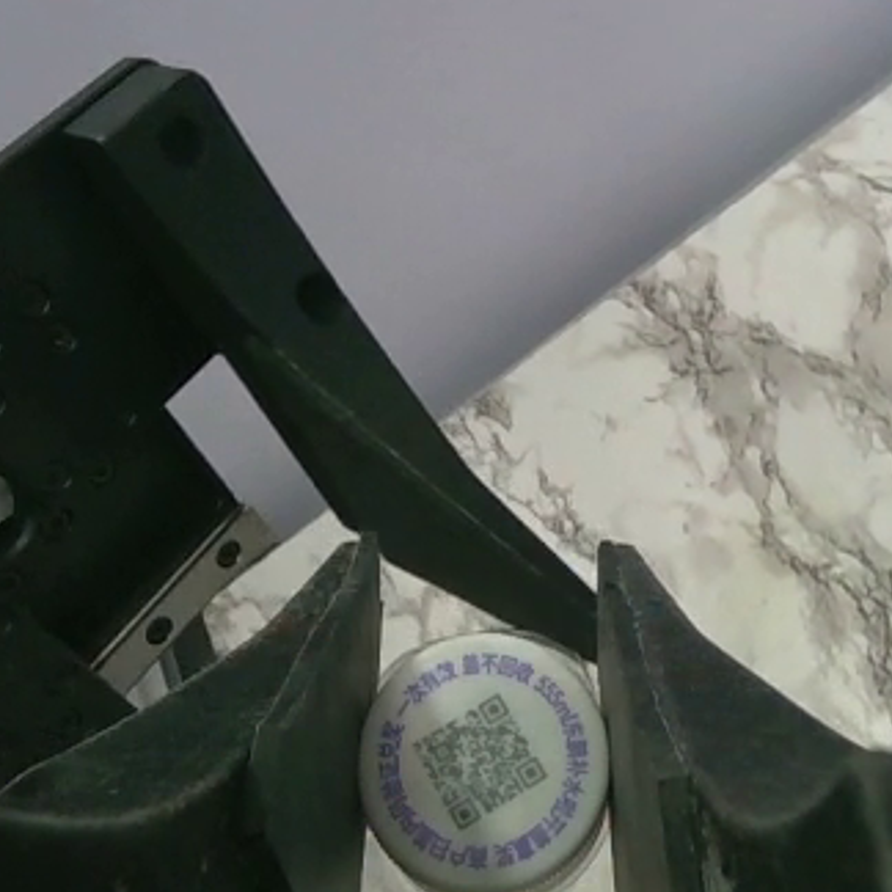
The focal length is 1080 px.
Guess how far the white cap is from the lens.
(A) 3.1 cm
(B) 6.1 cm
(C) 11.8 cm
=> (C)
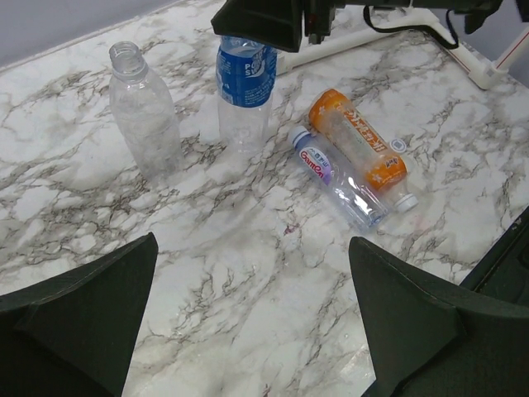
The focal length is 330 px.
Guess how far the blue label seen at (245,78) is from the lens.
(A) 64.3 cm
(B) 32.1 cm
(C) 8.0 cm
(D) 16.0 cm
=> (B)
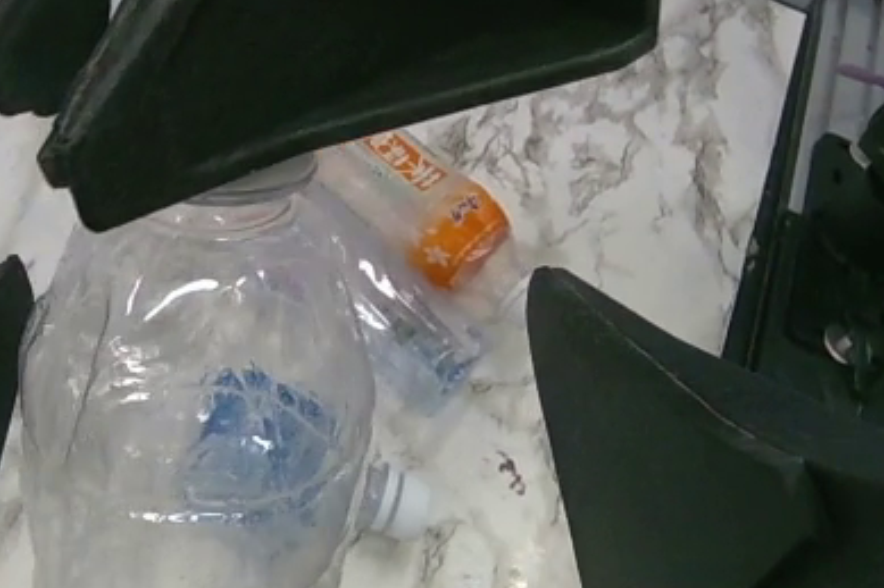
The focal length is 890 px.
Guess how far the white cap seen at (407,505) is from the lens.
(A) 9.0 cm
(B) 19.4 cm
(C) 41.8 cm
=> (C)
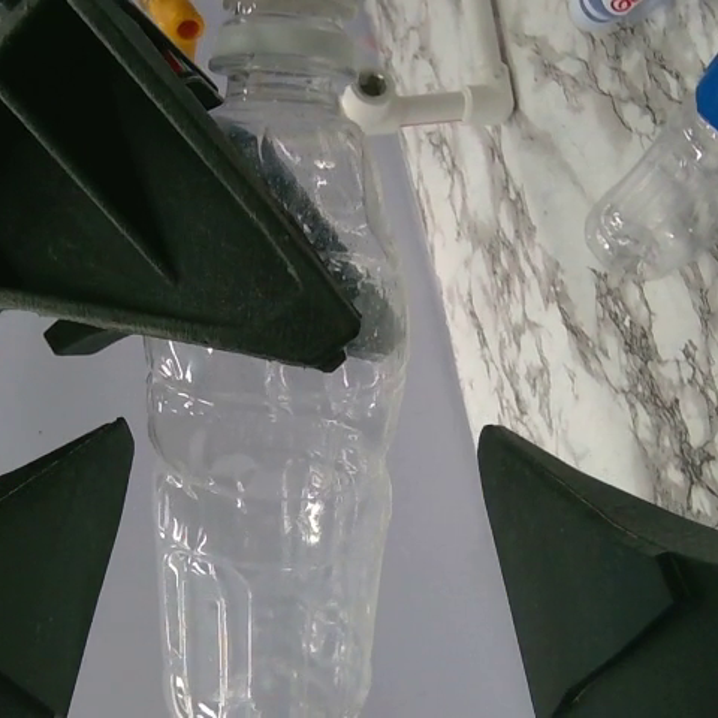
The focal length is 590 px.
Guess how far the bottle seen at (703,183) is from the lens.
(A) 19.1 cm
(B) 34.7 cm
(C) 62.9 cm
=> (B)
